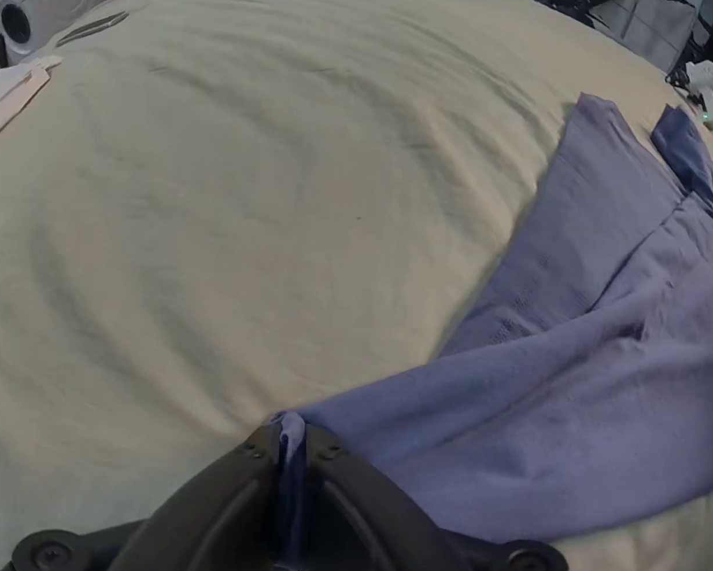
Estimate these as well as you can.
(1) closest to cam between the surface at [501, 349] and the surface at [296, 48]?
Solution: surface at [501, 349]
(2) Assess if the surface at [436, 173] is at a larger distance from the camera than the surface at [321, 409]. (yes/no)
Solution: yes
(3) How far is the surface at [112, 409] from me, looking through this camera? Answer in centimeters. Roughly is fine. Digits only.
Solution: 10
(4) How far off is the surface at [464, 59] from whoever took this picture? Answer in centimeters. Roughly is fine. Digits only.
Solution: 25
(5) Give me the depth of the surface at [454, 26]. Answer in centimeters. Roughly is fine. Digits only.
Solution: 31
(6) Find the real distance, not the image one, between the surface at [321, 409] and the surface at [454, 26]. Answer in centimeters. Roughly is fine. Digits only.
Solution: 43
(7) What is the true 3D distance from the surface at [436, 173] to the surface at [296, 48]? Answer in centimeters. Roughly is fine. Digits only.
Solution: 18
